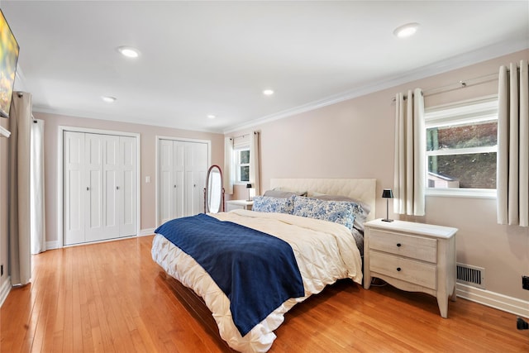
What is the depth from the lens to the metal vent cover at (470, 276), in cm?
242.0
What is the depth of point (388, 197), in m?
2.684
